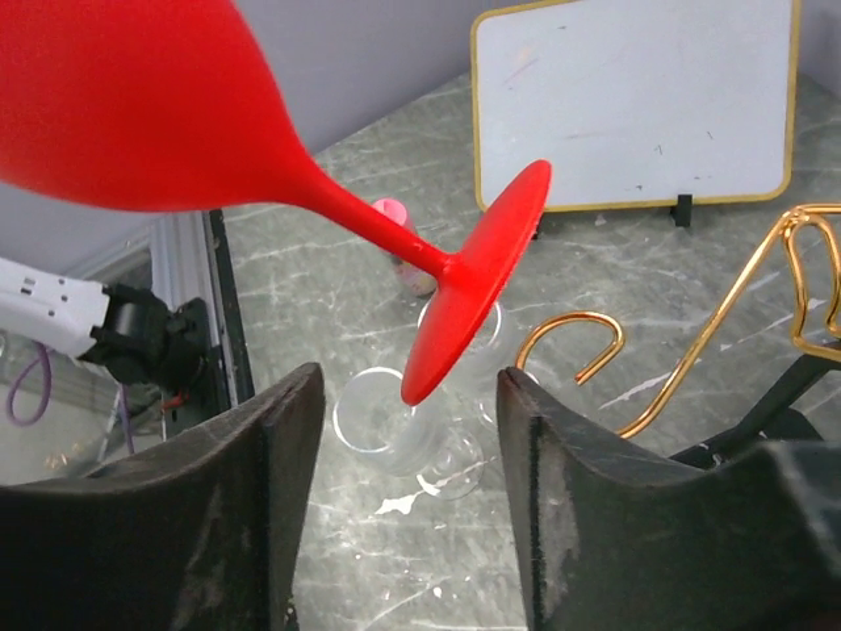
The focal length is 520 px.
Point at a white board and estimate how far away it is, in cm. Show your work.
Location: (652, 101)
Opposite edges: (473, 105), (793, 105)
Size in pixels = 793 - 473 = 320 px
Actual size ≈ 30.0 cm
Distance from the camera = focal length * actual size / size in pixels = 520 * 30.0 / 320 = 48.8 cm
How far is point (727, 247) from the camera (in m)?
0.497
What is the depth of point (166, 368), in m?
0.563
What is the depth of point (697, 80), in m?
0.486
